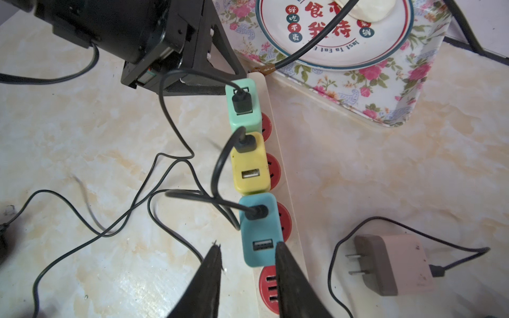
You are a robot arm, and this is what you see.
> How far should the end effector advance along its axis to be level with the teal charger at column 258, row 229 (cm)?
around 1.8 centimetres
